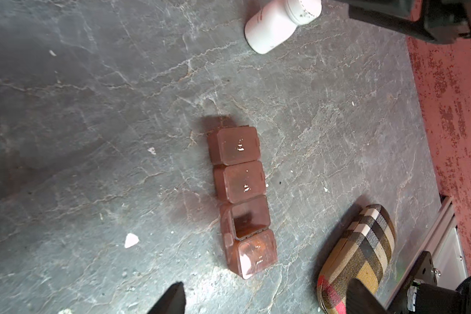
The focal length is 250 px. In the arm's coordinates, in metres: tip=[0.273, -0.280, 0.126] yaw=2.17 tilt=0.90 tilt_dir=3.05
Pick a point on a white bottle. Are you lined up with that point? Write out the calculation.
White bottle: pixel (292, 10)
Spot straight below the gripper: (162, 251)
Gap right in the image ≈ 0.072 m
Gap up in the image ≈ 0.180 m
Image right, in the arm's axes = (cos(yaw), sin(yaw)) = (cos(2.17), sin(2.17)) = (-0.564, 0.826)
Image up, in the arm's axes = (-sin(yaw), cos(yaw)) = (-0.826, -0.564)
Move = gap right × image right + gap up × image up = 0.072 × (-0.564, 0.826) + 0.180 × (-0.826, -0.564) = (-0.189, -0.042) m
Goal = tip + move = (0.273, -0.280) + (-0.189, -0.042) = (0.084, -0.322) m
Distance to move = √((-0.189)² + (-0.042)²) = 0.194 m
Lined up (within 0.02 m)? 0.194 ≥ 0.02, so no
